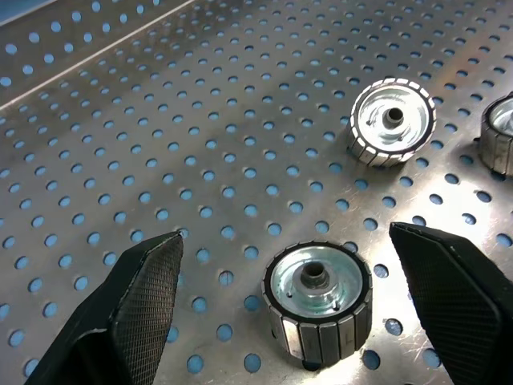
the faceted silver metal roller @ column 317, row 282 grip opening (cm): 3.8
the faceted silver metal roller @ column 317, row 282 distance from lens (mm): 118
